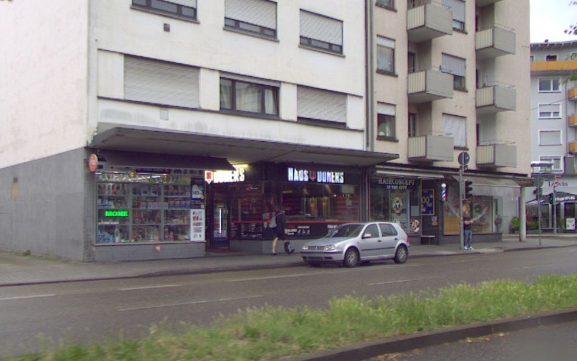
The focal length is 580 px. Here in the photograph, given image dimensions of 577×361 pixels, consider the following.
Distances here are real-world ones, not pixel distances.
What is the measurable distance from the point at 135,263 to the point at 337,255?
6.28 meters

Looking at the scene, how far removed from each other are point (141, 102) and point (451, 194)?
18.2m

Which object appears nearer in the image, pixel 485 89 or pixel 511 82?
pixel 485 89

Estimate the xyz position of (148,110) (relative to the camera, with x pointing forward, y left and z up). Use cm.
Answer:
(1870, 459, 222)

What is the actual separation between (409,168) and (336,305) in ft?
70.8

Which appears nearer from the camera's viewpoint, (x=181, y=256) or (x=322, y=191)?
(x=181, y=256)

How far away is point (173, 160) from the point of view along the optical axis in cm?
1881

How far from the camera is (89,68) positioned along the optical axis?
17299mm

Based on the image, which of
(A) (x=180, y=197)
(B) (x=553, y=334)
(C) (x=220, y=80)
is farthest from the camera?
(C) (x=220, y=80)

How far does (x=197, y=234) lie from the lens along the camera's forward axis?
66.1 feet

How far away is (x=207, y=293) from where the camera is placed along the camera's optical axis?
1017cm

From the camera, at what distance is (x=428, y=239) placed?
3014 cm

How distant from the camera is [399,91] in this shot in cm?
2801

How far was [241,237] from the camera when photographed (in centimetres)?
2267

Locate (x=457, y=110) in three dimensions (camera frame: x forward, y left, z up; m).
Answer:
(31.25, -8.40, 3.36)

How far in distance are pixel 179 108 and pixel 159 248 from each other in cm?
462

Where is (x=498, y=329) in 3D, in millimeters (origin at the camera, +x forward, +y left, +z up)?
(7511, -2529, -1754)

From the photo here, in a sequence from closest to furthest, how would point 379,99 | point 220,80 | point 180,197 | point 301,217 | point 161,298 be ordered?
point 161,298, point 180,197, point 220,80, point 301,217, point 379,99

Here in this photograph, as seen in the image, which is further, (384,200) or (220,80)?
(384,200)

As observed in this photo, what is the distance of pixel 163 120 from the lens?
62.6 ft

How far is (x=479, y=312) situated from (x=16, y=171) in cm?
1947

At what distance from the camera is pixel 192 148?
19.6 meters

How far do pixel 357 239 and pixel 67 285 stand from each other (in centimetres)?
1001
